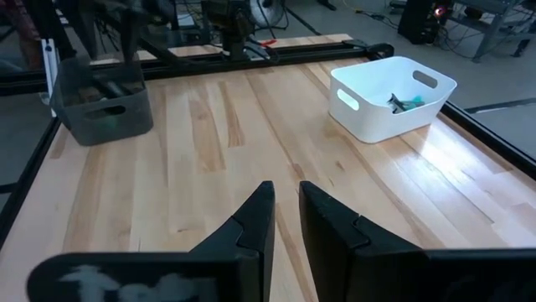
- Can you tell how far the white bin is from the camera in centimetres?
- That's 55.1 cm.
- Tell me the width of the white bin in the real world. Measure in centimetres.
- I'd put it at 22.3 cm.
